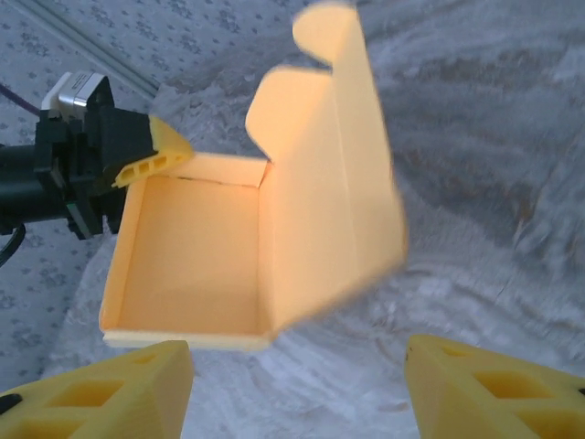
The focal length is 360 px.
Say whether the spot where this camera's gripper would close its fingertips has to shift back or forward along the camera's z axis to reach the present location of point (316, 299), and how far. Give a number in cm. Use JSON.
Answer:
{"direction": "forward", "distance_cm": 10.0}

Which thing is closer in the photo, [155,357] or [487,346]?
[155,357]

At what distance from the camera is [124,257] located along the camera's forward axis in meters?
0.244

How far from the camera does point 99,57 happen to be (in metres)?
0.758

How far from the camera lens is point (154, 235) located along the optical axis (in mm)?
267

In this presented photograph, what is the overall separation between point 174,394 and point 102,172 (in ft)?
0.642

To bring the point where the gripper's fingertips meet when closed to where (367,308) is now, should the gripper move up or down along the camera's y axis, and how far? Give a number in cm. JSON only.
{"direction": "down", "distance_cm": 3.9}

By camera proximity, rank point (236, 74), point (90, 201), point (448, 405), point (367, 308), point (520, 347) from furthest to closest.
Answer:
1. point (236, 74)
2. point (367, 308)
3. point (90, 201)
4. point (520, 347)
5. point (448, 405)

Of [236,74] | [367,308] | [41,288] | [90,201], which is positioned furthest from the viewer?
[41,288]

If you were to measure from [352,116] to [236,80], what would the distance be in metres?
0.462

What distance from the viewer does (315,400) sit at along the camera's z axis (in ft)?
0.968

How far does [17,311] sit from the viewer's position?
63.6 cm

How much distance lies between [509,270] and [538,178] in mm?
71

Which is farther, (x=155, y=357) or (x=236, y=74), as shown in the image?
(x=236, y=74)

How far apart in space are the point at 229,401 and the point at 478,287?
0.253 metres

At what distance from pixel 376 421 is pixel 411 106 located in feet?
0.919

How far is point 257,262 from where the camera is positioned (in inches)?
10.99

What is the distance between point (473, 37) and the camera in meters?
0.335

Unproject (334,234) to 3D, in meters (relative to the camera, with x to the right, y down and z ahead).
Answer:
(0.022, 0.008, 0.191)

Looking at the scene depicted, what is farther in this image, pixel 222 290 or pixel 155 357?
pixel 222 290

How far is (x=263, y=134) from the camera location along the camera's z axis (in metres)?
0.278

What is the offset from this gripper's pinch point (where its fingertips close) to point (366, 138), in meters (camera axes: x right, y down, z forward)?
(0.033, -0.074, 0.076)

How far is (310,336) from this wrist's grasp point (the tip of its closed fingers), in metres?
0.239

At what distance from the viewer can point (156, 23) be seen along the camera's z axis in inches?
26.23

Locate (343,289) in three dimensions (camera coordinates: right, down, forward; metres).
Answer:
(0.024, 0.033, 0.170)

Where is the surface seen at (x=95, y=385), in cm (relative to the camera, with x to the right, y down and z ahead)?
(-4.0, 3.3, 7.1)

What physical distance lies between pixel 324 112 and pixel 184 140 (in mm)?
120
